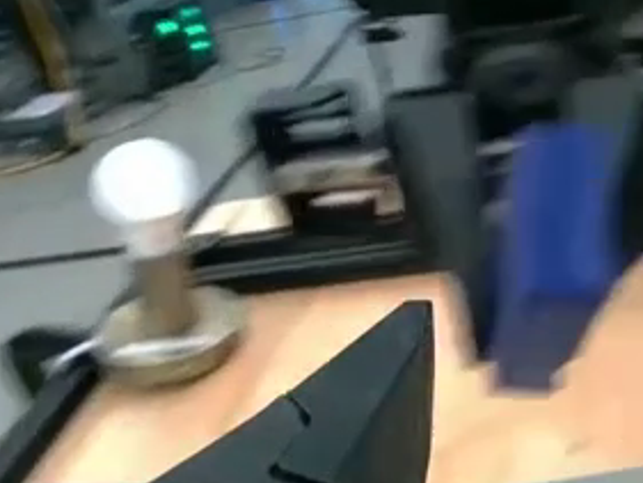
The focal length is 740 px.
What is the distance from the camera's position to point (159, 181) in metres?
0.504

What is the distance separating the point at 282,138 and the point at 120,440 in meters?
0.316

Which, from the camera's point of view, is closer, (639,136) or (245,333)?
(639,136)

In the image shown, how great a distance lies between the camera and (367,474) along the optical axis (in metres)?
0.070

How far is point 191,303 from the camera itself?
1.812 ft

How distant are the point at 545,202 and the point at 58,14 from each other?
15.197ft

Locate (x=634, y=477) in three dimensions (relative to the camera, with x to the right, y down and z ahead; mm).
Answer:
(113, 86, 257)

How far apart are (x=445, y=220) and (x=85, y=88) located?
4777mm

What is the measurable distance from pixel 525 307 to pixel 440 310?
395 mm

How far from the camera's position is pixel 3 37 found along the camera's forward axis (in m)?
4.323

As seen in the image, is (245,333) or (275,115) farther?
(245,333)

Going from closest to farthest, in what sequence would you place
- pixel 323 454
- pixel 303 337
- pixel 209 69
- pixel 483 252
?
pixel 323 454 < pixel 483 252 < pixel 303 337 < pixel 209 69

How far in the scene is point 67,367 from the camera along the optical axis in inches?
22.26

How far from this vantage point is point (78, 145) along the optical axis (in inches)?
164.97

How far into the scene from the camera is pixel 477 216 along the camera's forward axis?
0.632 ft

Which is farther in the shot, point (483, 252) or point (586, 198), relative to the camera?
point (483, 252)

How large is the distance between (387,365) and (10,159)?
14.918ft

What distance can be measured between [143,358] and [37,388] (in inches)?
4.31

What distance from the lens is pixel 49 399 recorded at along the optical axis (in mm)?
546

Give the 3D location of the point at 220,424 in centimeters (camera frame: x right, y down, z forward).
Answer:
(-5.8, 11.2, 48.8)

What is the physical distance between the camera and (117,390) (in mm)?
556

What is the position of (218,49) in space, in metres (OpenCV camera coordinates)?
(-0.648, -1.262, 5.029)

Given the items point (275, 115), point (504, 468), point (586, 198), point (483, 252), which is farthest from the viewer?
point (504, 468)
